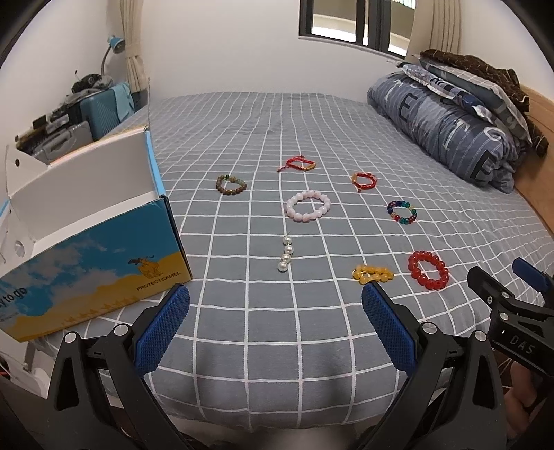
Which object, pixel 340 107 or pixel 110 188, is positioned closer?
pixel 110 188

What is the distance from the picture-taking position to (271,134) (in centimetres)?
65.0

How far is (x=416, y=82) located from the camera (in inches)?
27.15

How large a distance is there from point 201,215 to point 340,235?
207 mm

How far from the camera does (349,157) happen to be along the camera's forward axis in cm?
54.2

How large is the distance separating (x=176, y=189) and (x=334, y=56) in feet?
3.931

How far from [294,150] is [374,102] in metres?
0.919

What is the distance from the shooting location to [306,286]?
22.8cm

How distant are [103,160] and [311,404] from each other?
43.5 centimetres

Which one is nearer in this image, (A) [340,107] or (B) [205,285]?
(B) [205,285]

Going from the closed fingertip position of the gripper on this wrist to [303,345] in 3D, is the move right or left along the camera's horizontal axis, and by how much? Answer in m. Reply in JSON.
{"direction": "right", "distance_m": 0.026}

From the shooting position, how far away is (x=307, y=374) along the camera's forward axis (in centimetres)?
15.5

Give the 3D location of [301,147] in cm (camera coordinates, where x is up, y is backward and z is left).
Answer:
(22.7, -56.9, -7.3)

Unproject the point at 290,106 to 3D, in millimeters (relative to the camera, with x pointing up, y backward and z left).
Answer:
(603, -939, -74)

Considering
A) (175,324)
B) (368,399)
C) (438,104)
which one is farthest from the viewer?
(438,104)

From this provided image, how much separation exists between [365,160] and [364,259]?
385 millimetres

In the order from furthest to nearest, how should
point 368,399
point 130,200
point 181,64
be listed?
point 181,64 > point 130,200 > point 368,399

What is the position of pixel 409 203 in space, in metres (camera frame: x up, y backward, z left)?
(0.048, -0.367, -0.270)

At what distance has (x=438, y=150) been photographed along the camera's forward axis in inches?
24.54

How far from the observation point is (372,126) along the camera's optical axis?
0.857 meters

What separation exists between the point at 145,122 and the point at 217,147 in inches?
23.91

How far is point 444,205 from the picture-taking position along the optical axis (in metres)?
0.376

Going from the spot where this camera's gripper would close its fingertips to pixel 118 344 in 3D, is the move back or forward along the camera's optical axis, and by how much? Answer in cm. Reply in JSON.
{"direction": "back", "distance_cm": 7.7}

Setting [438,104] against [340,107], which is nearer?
[438,104]

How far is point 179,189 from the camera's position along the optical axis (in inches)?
14.18

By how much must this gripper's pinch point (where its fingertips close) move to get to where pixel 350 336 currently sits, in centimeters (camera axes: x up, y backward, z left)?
(-7.1, -4.8, -7.3)

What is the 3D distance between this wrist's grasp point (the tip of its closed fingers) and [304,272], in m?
0.118
